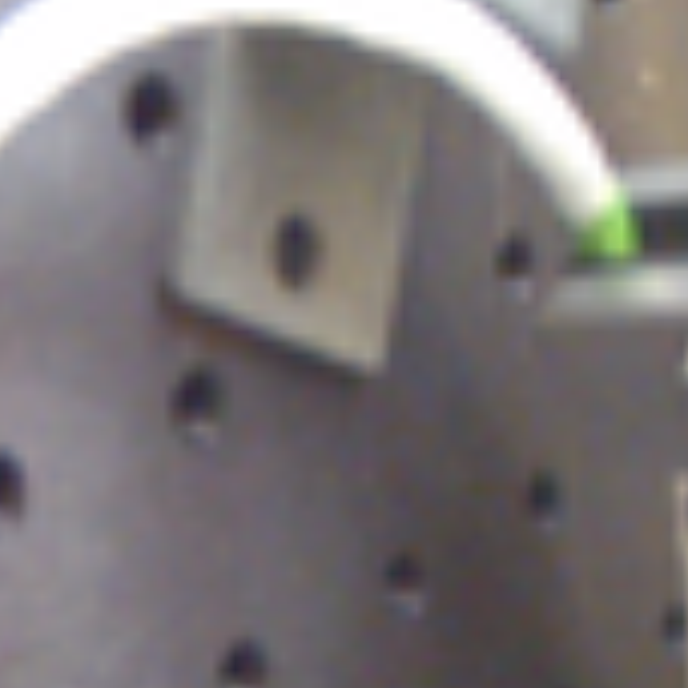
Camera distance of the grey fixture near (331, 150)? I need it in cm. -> 14.1 cm
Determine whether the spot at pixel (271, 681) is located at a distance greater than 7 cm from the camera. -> Yes
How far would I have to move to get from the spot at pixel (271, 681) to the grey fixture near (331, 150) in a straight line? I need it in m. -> 0.046 m
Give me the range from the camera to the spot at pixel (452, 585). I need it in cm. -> 16.0 cm
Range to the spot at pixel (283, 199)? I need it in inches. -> 5.4 in
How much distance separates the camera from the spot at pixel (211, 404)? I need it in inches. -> 5.5 in
